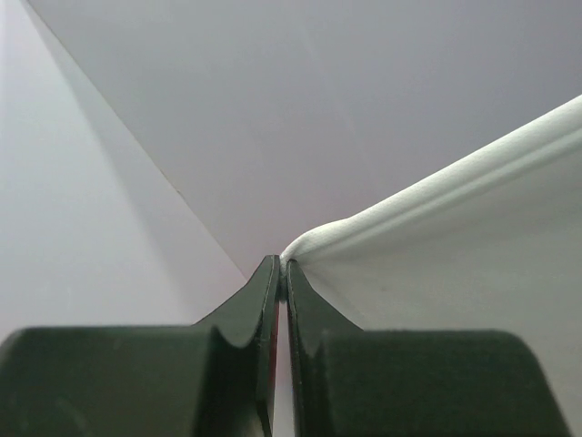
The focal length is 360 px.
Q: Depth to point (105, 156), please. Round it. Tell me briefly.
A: Close to 0.62 m.
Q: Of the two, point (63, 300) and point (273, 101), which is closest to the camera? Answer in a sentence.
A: Point (63, 300) is closer to the camera.
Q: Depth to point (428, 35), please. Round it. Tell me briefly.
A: 0.64 m.
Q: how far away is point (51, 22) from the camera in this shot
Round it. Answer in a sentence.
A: I'd estimate 0.65 m.
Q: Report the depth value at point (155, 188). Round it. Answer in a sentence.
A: Its depth is about 0.71 m.
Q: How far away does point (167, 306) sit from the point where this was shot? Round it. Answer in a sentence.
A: That's 0.55 m.
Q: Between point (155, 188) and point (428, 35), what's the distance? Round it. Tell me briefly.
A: Around 0.59 m.
